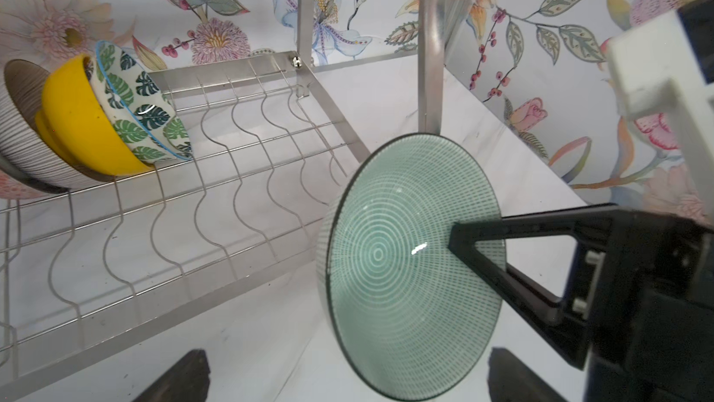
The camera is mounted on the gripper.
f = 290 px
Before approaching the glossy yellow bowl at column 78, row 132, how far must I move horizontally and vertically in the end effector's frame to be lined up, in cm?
left 22 cm; up 3 cm
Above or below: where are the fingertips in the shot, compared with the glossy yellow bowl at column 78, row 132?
below
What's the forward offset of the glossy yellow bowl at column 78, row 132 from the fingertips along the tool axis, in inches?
about 7 in
